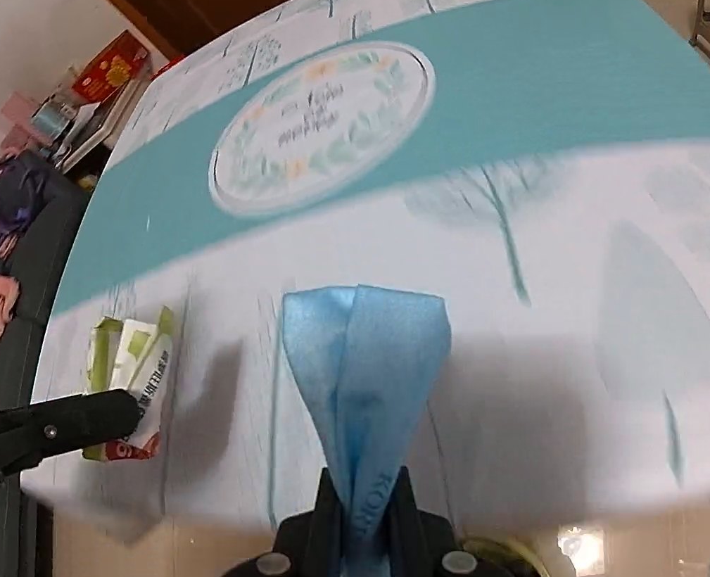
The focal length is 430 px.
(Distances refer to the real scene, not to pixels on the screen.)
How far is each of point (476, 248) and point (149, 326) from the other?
156mm

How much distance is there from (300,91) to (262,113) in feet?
0.131

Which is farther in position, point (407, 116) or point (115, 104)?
point (115, 104)

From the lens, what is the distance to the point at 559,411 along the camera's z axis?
0.155 meters

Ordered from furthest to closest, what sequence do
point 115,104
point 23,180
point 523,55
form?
1. point 115,104
2. point 23,180
3. point 523,55

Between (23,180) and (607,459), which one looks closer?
(607,459)

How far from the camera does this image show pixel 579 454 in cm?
14.4

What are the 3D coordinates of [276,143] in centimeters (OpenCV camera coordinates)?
(-6.2, -11.9, 33.3)

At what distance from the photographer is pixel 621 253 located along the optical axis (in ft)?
0.571

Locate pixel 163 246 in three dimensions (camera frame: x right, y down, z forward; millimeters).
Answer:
(-161, -40, 341)

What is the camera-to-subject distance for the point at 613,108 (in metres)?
0.214

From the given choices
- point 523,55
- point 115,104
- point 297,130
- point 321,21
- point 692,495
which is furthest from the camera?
point 115,104

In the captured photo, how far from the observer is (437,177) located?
0.794 ft

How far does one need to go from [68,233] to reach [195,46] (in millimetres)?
1166

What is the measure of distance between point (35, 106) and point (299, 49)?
2355 mm

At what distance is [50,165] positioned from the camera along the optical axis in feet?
4.961

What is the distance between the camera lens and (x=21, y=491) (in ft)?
3.508

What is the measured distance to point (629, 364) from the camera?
0.495 feet

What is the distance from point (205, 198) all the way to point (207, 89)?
0.225 m

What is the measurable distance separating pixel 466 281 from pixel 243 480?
152 millimetres

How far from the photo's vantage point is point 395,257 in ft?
0.748

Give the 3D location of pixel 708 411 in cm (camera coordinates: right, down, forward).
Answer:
(14.3, 4.2, 12.6)

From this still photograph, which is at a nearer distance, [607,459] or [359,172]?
[607,459]
